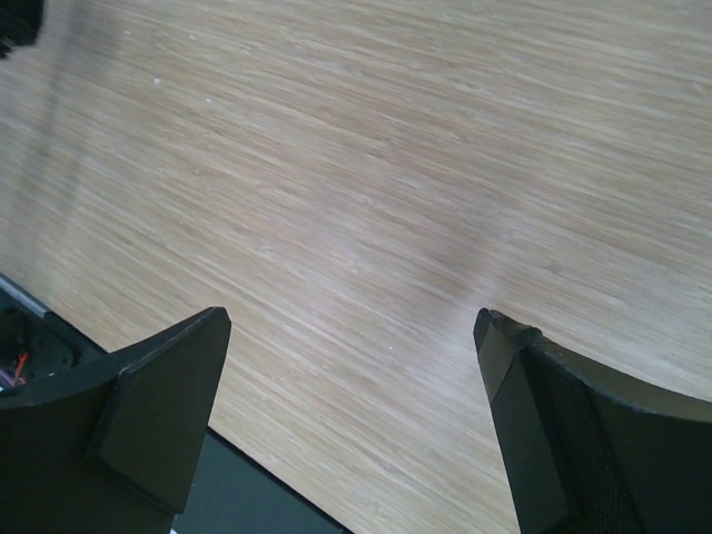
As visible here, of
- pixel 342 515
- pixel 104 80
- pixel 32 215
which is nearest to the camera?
pixel 342 515

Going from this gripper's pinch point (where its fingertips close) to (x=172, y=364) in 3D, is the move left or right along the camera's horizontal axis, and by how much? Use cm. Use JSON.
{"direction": "left", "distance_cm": 4.3}

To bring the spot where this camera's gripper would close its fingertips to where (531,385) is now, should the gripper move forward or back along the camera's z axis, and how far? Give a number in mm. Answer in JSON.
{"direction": "back", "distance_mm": 43}

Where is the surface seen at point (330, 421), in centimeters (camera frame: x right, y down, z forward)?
(-2.1, 12.0, 33.9)

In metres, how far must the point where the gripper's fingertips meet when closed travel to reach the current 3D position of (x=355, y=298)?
0.178

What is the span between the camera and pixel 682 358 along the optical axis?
24.9cm

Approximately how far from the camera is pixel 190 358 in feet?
0.385

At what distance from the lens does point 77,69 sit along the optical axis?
1.439ft

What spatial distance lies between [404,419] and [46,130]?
0.471 m

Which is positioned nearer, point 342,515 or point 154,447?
point 154,447

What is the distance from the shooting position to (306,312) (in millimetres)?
344

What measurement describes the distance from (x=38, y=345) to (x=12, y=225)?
0.470ft

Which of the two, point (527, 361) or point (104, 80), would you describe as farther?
point (104, 80)

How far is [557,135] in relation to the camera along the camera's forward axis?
271 millimetres

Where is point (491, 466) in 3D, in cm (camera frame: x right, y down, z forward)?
(9.0, 13.5, 29.2)

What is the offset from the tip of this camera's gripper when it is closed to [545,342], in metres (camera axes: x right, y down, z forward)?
(0.053, 0.002, -0.034)

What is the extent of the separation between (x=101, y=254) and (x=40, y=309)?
11.3 centimetres

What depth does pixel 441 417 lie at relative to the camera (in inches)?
12.01

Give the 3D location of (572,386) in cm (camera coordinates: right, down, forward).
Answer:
(4.3, 2.4, 8.7)

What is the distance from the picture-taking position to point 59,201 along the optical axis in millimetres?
456

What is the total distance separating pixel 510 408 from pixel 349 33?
0.298m

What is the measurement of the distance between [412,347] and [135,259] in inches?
11.03

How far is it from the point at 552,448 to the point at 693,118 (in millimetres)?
244

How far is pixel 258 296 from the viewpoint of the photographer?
14.23 inches

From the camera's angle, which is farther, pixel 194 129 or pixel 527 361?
pixel 194 129

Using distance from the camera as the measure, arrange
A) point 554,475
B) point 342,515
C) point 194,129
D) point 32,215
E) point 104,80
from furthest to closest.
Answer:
1. point 32,215
2. point 104,80
3. point 194,129
4. point 342,515
5. point 554,475

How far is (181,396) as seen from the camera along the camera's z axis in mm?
111
